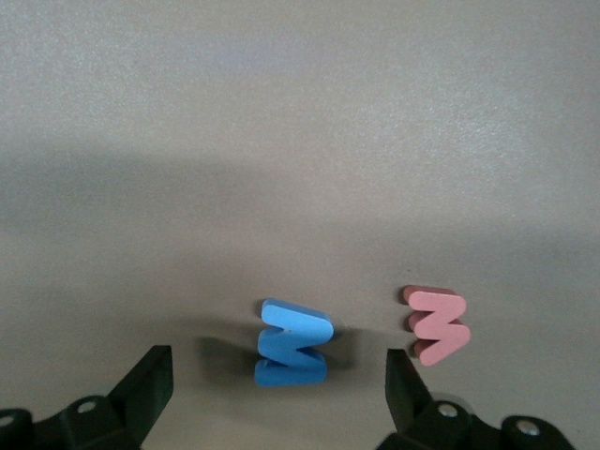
After releasing the red letter @ 438,325, which way in the camera image should the wrist move to get to the blue letter @ 292,342, left or right? Left
Which side of the blue letter @ 292,342 is the midpoint between the red letter @ 438,325 and the blue letter @ 292,342, left or right? Right
